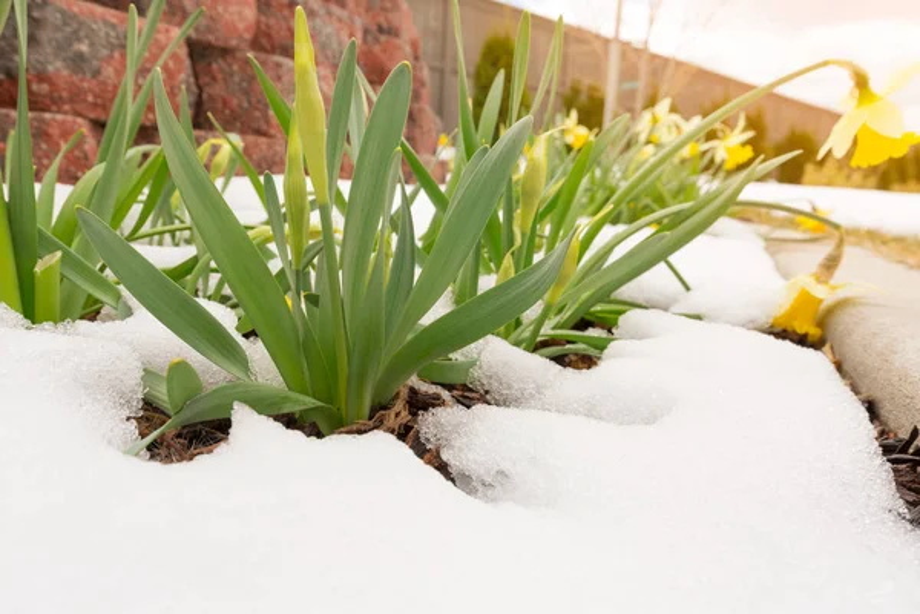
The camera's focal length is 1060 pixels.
Operator: Grasp planning: width of the unopened daffodil bud near (296, 195) (centimetres)?
Robot: 1.4
Operator: How far does the unopened daffodil bud near (296, 195) sit from the green plant leaf near (232, 249) (centimetres)?
Robot: 6.9
Operator: Which is the longer object end to end, the green plant leaf near (232, 249) or the unopened daffodil bud near (296, 195)?
Robot: green plant leaf
